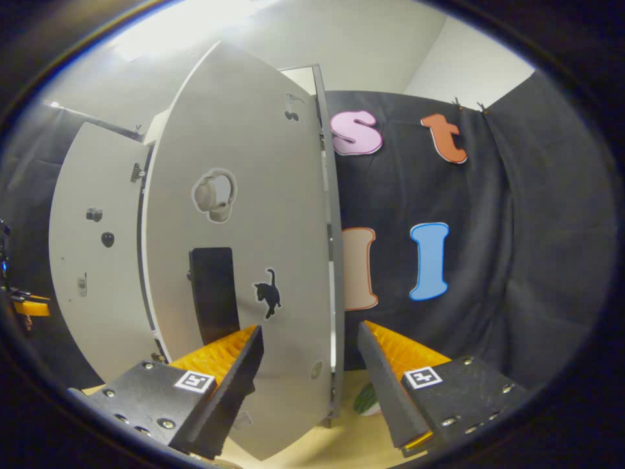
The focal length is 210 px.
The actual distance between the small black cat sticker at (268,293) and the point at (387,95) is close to 99.5cm.
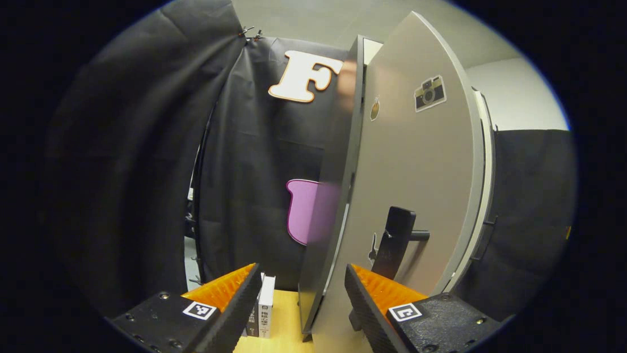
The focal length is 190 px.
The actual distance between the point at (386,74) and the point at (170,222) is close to 72.1cm.
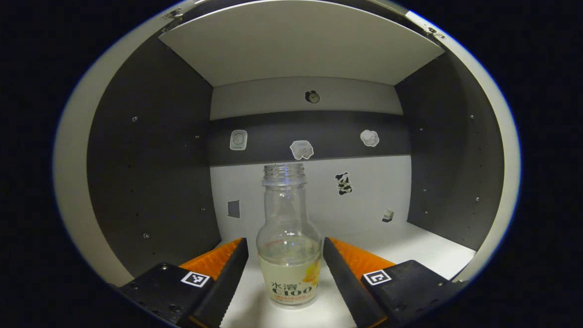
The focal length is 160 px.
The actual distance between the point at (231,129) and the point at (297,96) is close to 16.1cm.
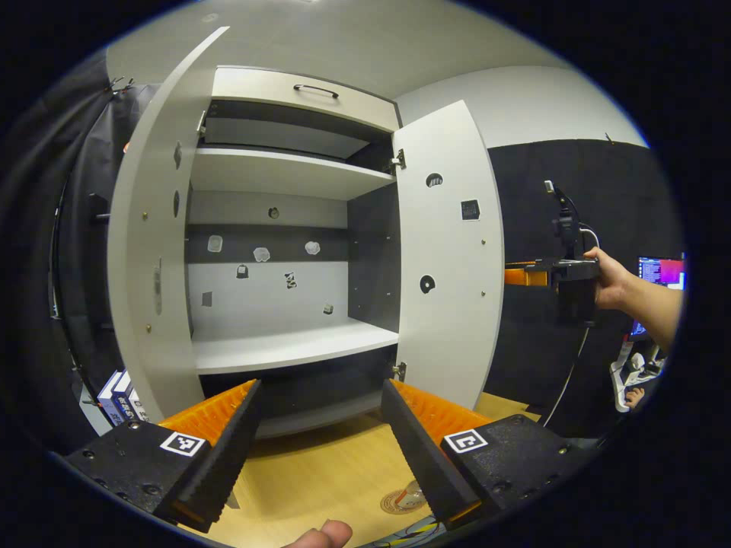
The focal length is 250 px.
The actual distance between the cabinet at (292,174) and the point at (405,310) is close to 44.4cm.
